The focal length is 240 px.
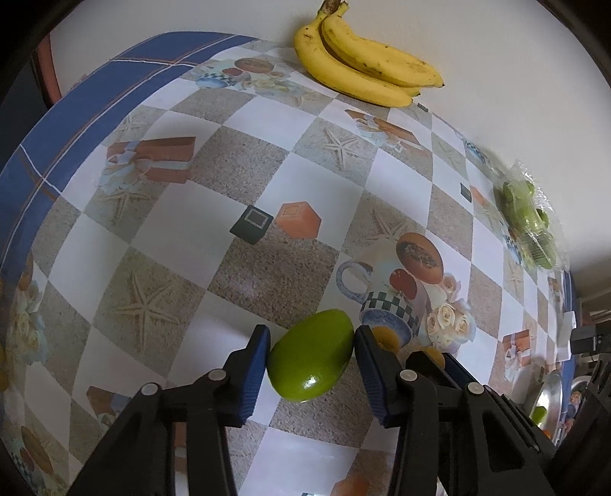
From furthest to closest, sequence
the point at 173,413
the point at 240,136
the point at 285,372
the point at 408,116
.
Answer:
the point at 408,116
the point at 240,136
the point at 285,372
the point at 173,413

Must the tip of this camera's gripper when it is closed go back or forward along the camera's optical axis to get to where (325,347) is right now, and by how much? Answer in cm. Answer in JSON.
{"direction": "back", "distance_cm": 2.4}

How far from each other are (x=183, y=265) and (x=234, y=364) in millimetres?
77

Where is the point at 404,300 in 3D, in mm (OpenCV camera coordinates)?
(70, 23, 162)

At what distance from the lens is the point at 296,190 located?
0.16 metres

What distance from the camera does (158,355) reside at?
0.11 m

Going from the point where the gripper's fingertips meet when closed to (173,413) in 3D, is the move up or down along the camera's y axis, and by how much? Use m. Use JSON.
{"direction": "down", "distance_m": 0.017}

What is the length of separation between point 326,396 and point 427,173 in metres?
0.23

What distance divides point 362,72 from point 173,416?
1.110ft

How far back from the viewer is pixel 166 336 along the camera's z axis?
0.12 metres

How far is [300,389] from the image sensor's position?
0.10m

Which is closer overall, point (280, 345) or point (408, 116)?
point (280, 345)

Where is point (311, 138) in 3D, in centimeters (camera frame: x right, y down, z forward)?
(0.2, -11.3, 18.2)

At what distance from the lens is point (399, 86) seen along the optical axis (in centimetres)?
21.4

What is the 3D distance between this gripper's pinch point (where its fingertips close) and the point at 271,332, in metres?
0.02

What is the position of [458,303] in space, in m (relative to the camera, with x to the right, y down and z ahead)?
(0.131, 0.030, 0.176)

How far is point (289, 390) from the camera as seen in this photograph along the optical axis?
0.10m

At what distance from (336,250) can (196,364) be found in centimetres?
11.6

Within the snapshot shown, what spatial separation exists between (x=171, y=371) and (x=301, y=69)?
1.137 feet

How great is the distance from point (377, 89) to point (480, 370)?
1.063 feet

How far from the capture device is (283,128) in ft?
0.58

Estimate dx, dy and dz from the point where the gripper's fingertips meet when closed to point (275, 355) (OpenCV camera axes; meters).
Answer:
(-0.016, 0.006, -0.027)

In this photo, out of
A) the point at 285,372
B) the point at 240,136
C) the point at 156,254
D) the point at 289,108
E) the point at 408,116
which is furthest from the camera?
the point at 408,116

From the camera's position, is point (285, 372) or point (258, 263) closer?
point (285, 372)

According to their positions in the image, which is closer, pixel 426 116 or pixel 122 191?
pixel 122 191

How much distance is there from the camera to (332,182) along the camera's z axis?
6.81 inches

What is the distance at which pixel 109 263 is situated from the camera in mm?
115
